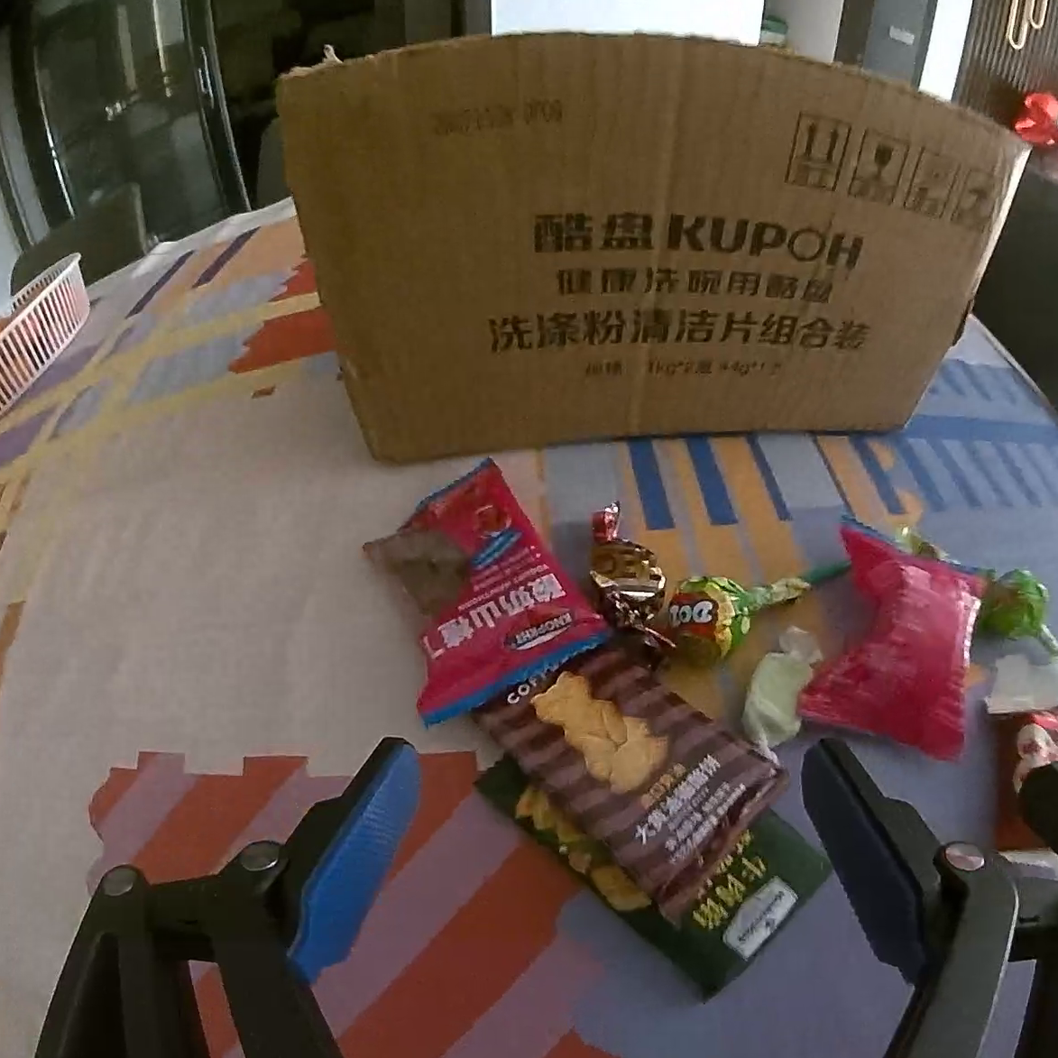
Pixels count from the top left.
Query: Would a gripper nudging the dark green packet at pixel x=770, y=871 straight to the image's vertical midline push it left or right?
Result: left
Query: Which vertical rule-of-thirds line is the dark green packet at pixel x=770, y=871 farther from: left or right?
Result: left
